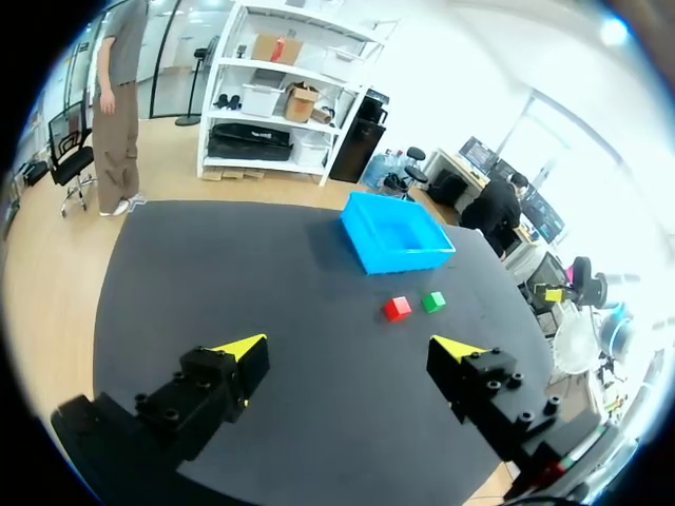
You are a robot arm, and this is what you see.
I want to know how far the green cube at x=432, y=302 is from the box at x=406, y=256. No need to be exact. 4 inches
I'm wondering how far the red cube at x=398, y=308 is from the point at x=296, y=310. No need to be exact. 6 inches
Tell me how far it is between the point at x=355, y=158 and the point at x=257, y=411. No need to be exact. 85 inches
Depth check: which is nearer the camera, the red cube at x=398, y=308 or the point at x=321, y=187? the red cube at x=398, y=308
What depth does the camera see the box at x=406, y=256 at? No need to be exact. 16 inches
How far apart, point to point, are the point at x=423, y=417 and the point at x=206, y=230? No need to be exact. 18 inches
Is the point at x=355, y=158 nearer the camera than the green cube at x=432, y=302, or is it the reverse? the green cube at x=432, y=302
